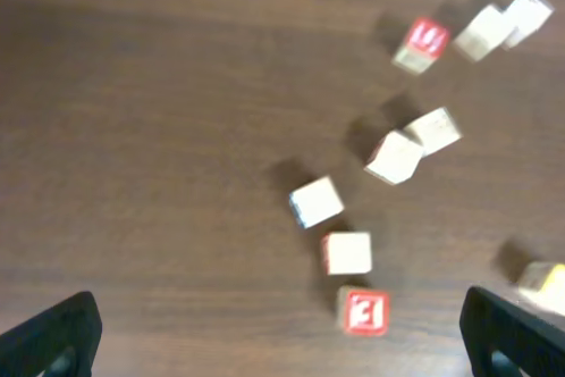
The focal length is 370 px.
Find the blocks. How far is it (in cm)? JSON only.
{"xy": [348, 252], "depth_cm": 28.4}
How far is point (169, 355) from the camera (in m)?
0.289
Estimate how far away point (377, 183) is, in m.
0.325
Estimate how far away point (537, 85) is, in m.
0.353
